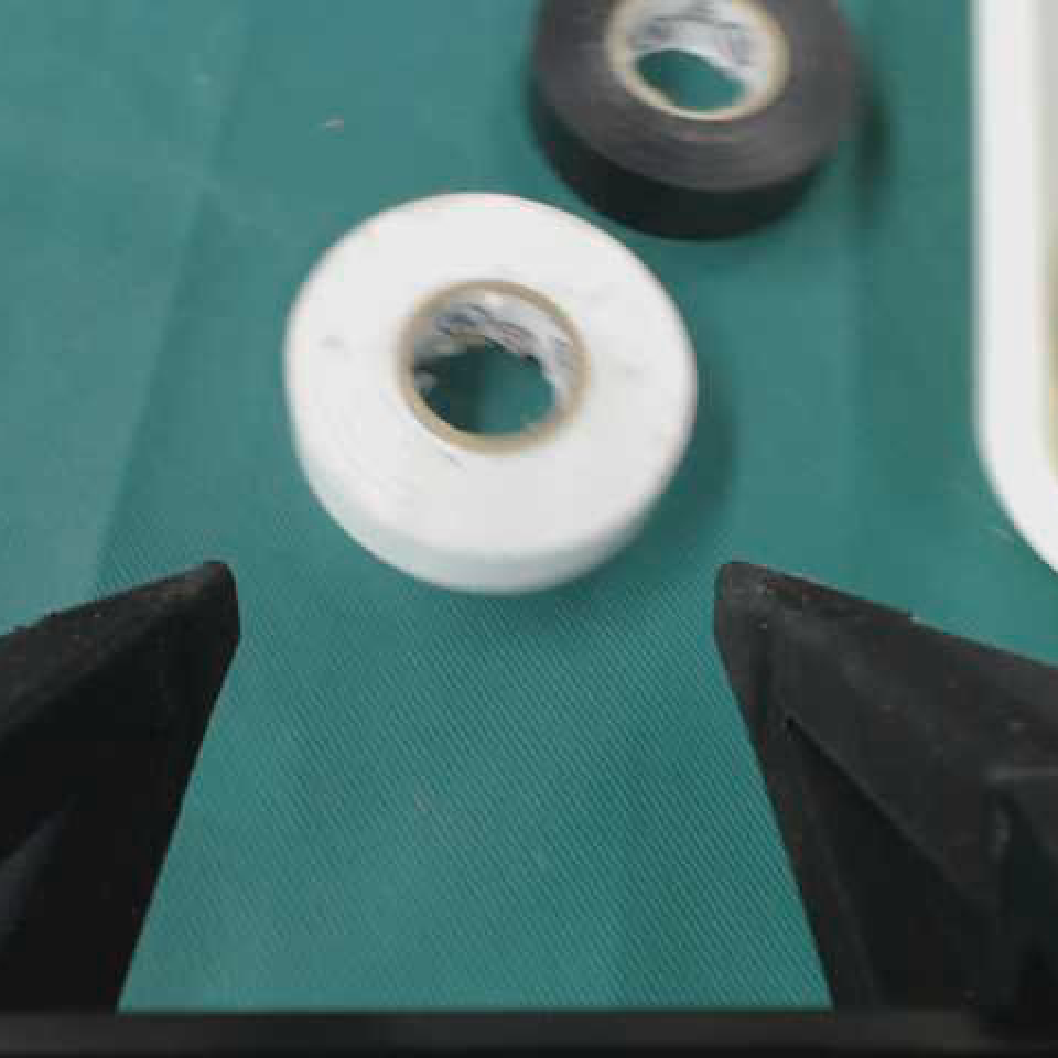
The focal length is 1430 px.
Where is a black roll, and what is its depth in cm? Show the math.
Location: (668, 170)
Edge pixels: (534, 119), (851, 119)
Size in the image = 851 - 534 = 317 px
Real size ≈ 6.6 cm
Depth = focal length × real size / size in the image = 1430 × 6.6 / 317 = 29.8 cm
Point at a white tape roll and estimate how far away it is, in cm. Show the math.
Location: (477, 512)
Edge pixels: (289, 393), (693, 393)
Size in the image = 693 - 289 = 404 px
Real size ≈ 7.5 cm
Depth = focal length × real size / size in the image = 1430 × 7.5 / 404 = 26.5 cm
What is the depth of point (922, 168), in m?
0.315
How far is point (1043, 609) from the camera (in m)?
0.275
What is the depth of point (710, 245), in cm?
30.3
